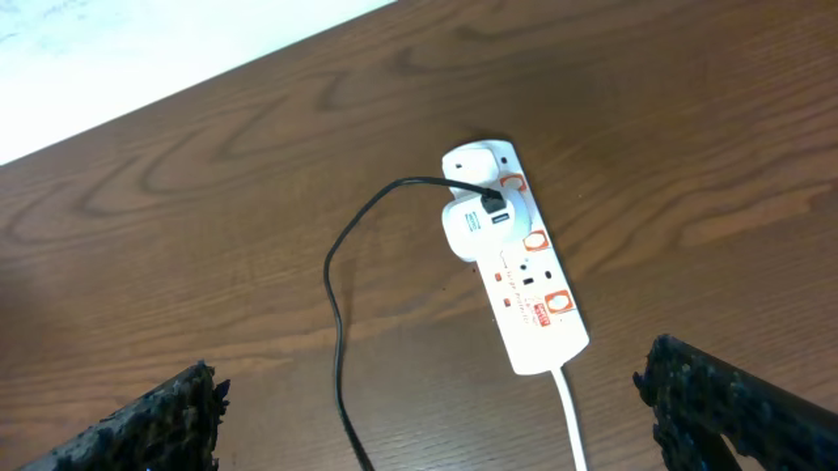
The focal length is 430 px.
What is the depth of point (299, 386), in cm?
40.2
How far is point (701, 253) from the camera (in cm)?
34.9
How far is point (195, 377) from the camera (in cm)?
8.8
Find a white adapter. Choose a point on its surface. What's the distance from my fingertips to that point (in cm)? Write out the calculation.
Where the fingertips would meet: at (414, 389), depth ~ 9.5 cm
White adapter: at (499, 240), depth ~ 33.6 cm
Forward = object depth - fingertip depth = 33.6 - 9.5 = 24.1 cm
Right of the fingertips ~ 6.7 cm
Down from the fingertips ~ -3.0 cm
Total distance = sqrt(forward**2 + right**2 + down**2) = sqrt(24.1**2 + 6.7**2 + (-3.0)**2) = 25.2 cm
